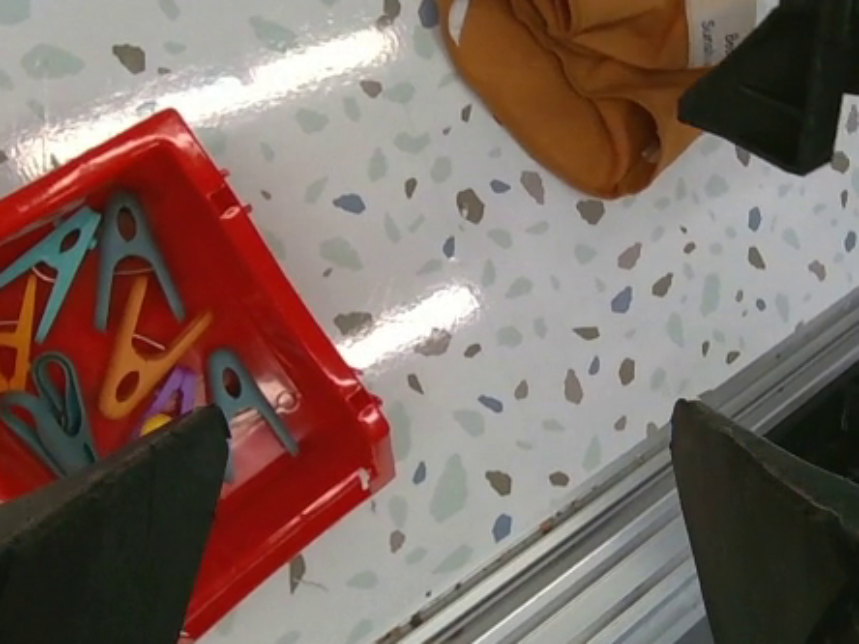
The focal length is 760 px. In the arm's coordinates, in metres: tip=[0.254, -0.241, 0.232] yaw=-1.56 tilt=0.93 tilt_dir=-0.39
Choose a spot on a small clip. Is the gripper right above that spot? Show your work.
Small clip: at (64, 248)
Where the gripper would land: (255, 340)
Error right in the picture ≈ -0.072 m
Error up in the picture ≈ 0.038 m
Picture right, in the arm's axes = (cos(yaw), sin(yaw)) = (cos(-1.56), sin(-1.56)) = (0.011, -1.000)
Picture up, in the arm's axes = (-sin(yaw), cos(yaw)) = (1.000, 0.011)
Move = error right × picture right + error up × picture up = -0.072 × (0.011, -1.000) + 0.038 × (1.000, 0.011) = (0.037, 0.072) m
Target = tip + move = (0.254, -0.241) + (0.037, 0.072) = (0.291, -0.169) m
Distance to move = √(0.037² + 0.072²) = 0.081 m
Lined up (within 0.02 m)? 0.081 ≥ 0.02, so no
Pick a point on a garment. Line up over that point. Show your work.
Garment: at (585, 39)
Where the gripper would land: (255, 340)
Error right in the picture ≈ 0.166 m
Error up in the picture ≈ 0.152 m
Picture right, in the arm's axes = (cos(yaw), sin(yaw)) = (cos(-1.56), sin(-1.56)) = (0.011, -1.000)
Picture up, in the arm's axes = (-sin(yaw), cos(yaw)) = (1.000, 0.011)
Move = error right × picture right + error up × picture up = 0.166 × (0.011, -1.000) + 0.152 × (1.000, 0.011) = (0.154, -0.164) m
Target = tip + move = (0.254, -0.241) + (0.154, -0.164) = (0.408, -0.405) m
Distance to move = √(0.154² + (-0.164)²) = 0.225 m
Lined up to begin with (within 0.02 m)? 0.225 ≥ 0.02, so no
